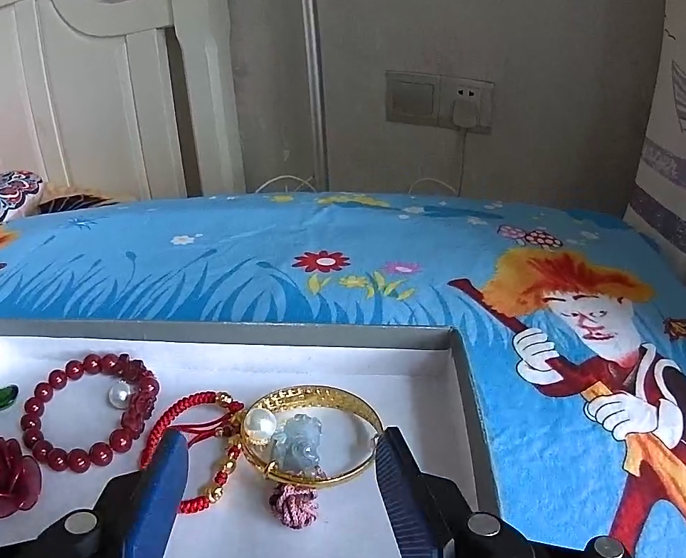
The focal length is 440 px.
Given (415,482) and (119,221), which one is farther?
(119,221)

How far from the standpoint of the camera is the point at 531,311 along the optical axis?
28.2cm

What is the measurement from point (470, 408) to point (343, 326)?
0.072 metres

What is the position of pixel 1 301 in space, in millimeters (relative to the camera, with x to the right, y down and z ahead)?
(-289, 10, 292)

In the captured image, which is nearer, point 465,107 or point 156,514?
point 156,514

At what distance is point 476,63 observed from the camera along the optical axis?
2.046 feet

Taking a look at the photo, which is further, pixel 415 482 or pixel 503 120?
pixel 503 120

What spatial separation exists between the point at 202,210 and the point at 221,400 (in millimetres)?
261

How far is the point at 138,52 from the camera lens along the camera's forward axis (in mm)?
674

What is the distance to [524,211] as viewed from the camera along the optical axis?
43.4 centimetres

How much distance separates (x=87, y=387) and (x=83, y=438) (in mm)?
37

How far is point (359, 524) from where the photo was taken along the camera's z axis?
0.153m

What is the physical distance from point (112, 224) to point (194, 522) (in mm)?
332

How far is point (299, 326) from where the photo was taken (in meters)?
0.213

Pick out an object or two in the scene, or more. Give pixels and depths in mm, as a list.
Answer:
- turned bedpost (199, 47): 635 mm

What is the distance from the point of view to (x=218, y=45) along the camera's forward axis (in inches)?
25.49

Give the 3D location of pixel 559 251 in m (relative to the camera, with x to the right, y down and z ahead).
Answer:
(0.195, -0.029, 0.360)

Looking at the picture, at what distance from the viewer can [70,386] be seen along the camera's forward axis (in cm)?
20.7
